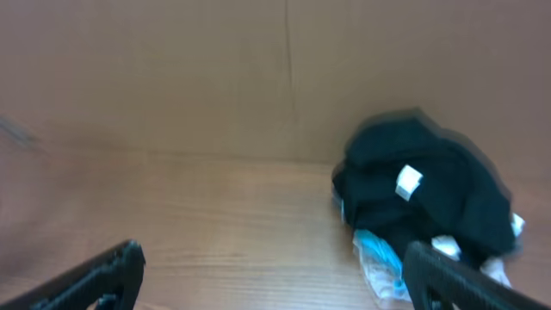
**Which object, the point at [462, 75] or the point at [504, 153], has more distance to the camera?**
The point at [504, 153].

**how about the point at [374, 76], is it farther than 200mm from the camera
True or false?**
True.

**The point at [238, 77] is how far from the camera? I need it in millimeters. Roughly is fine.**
Roughly 536mm.

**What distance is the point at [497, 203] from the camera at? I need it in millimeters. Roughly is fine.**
Roughly 382mm.

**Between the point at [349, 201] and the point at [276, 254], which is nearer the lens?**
The point at [349, 201].

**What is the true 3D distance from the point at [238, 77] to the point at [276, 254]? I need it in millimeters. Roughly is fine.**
Roughly 362mm.

